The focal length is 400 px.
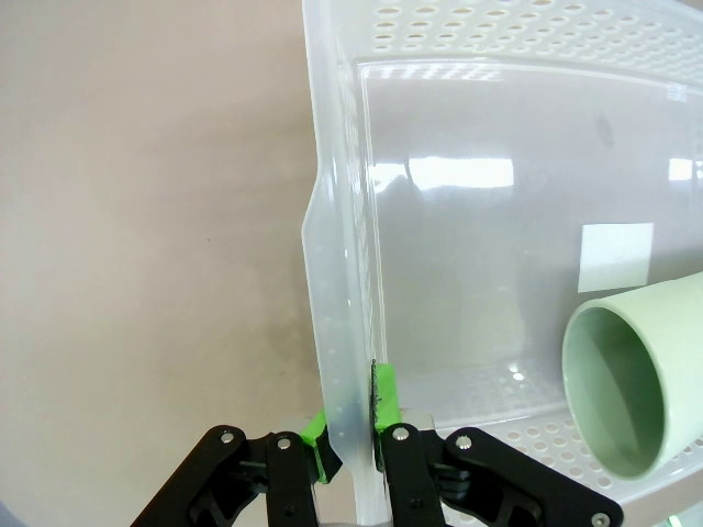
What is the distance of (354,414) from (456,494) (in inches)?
1.50

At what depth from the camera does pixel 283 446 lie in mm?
98

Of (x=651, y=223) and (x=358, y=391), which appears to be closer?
(x=358, y=391)

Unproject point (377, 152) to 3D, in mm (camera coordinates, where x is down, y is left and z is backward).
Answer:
(-51, -11, -167)

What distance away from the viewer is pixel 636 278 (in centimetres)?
18.0

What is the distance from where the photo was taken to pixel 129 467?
232 mm

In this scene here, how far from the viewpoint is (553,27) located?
113mm

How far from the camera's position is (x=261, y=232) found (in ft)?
0.60

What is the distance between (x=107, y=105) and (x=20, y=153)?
0.246 ft

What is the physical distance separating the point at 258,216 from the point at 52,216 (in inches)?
5.09

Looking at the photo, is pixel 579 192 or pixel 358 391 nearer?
pixel 358 391

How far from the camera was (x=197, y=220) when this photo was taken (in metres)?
0.18

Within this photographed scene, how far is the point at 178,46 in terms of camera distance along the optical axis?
0.516 feet

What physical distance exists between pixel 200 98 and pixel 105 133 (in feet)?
0.19

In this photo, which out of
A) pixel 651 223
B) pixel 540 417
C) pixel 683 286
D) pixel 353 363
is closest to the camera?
pixel 353 363

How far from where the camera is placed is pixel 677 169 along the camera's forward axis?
16.3 cm

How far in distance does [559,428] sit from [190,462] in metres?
0.19

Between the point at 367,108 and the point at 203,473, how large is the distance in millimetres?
149

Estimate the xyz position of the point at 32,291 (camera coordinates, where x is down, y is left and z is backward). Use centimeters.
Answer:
(1.4, 20.3, -19.6)

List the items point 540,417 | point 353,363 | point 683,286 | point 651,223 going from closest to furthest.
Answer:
1. point 353,363
2. point 683,286
3. point 651,223
4. point 540,417

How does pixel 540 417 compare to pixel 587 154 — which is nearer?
pixel 587 154

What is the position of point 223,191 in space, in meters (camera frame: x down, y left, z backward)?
(-0.036, 0.059, -0.177)

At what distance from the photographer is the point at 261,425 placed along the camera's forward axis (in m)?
0.21
